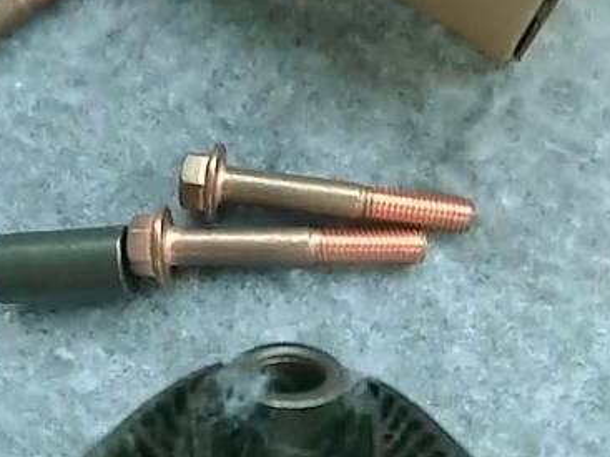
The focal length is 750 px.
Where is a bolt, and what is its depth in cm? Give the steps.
Position in the image: (210, 181)
Edges: (180, 180), (417, 192)
Size in pixels = √((417 - 180)² + (192 - 180)²) = 237 px
Real size ≈ 6.0 cm
Distance from the camera = focal length · real size / size in pixels = 750 · 6.0 / 237 = 19.0 cm
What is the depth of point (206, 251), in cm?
18.8
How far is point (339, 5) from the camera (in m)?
0.206
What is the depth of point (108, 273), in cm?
18.3
